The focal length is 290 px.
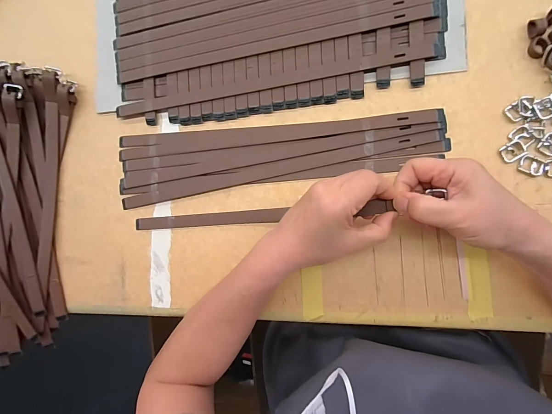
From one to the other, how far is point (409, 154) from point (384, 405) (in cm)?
25.3

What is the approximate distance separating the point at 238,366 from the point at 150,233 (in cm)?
62.6

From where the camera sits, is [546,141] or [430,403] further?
[546,141]

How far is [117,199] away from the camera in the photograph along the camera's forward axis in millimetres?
404

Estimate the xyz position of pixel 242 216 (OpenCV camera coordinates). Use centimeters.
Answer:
(-4.2, 1.3, 37.3)

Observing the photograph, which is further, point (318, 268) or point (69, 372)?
point (69, 372)

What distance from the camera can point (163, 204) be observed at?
39.2 centimetres

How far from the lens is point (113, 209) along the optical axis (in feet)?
1.325

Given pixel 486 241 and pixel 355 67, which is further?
pixel 355 67

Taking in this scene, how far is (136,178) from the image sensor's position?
0.397 meters

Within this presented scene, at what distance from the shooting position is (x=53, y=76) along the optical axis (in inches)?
15.82

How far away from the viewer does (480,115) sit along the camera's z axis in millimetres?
329

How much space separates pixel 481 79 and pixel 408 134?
0.330ft

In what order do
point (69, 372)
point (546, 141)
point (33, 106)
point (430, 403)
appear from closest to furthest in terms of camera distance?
point (430, 403), point (546, 141), point (33, 106), point (69, 372)

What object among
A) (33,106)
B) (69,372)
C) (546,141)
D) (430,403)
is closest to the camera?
(430,403)

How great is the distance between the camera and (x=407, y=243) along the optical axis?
1.093ft

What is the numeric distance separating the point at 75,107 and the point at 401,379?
520mm

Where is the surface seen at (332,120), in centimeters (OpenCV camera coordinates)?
(6.8, -10.4, 35.4)

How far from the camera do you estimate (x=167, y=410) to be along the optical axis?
296 millimetres

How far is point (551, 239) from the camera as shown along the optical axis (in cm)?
24.2

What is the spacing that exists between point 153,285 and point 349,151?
0.301 meters

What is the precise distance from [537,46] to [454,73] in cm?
8.1

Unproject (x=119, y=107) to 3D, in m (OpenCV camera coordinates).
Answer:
(-0.215, -0.137, 0.405)
